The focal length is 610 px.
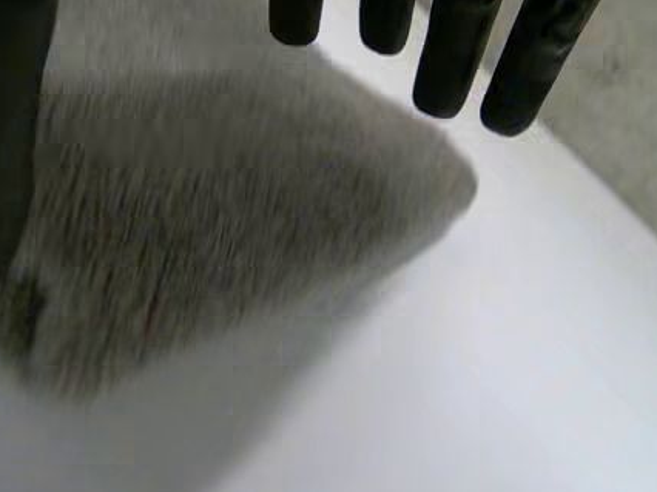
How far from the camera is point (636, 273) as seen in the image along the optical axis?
1.535ft

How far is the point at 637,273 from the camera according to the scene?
1.543 ft

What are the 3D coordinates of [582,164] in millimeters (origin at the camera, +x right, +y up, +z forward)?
(232, 76, 578)

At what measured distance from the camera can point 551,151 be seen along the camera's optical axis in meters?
0.548

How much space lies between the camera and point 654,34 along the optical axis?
1.761 ft

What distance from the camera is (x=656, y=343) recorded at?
0.397 metres

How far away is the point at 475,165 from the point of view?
41.5cm

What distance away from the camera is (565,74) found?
57.7 centimetres

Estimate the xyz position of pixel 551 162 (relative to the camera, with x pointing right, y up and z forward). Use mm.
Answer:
(186, 70, 525)

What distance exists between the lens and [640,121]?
559mm

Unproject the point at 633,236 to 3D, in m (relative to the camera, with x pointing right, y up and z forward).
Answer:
(0.253, 0.008, 0.528)

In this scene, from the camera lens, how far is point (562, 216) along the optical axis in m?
0.451
